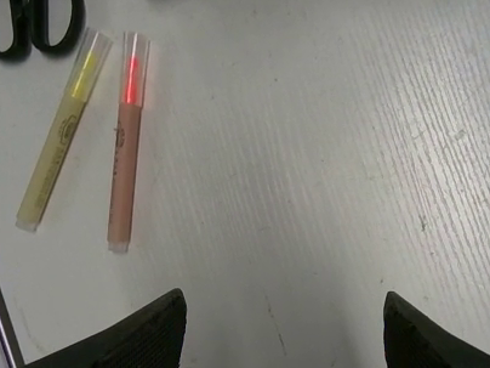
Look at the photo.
- Estimate the distance between the fingertips and the scissors located at (29, 1). Tell me briefly.
- Estimated at 242 mm.
